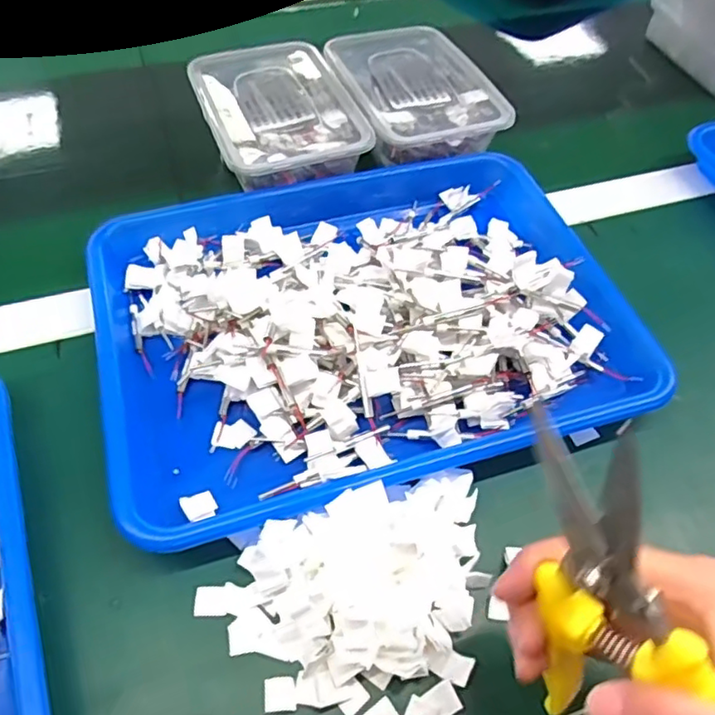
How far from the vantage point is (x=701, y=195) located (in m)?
0.527

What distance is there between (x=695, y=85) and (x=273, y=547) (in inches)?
26.08

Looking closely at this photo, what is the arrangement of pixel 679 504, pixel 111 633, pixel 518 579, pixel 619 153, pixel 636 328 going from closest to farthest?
1. pixel 518 579
2. pixel 111 633
3. pixel 679 504
4. pixel 636 328
5. pixel 619 153

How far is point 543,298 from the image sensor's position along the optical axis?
0.395 meters

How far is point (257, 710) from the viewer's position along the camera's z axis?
0.281 meters

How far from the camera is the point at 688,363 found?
40.8 centimetres

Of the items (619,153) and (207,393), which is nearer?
(207,393)

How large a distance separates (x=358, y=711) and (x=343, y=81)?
0.456 m

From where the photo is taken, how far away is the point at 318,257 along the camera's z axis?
410mm

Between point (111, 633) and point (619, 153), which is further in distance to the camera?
point (619, 153)

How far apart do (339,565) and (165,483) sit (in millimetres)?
107

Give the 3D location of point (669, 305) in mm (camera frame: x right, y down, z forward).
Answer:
(223, -37, 435)

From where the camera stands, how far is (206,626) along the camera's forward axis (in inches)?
11.79

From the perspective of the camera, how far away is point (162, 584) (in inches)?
12.36

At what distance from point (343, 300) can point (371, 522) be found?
15.0 centimetres

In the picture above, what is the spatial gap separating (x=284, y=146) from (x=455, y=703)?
0.382 m

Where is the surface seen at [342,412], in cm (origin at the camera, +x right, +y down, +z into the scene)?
(-0.8, 3.1, 34.6)

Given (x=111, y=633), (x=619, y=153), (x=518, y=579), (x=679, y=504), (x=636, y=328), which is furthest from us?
(x=619, y=153)

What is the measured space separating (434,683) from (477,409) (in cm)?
14.8

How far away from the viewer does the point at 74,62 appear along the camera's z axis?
0.627m

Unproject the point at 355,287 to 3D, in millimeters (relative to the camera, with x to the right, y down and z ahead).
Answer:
(-1, -47, 405)

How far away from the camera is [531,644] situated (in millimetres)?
235
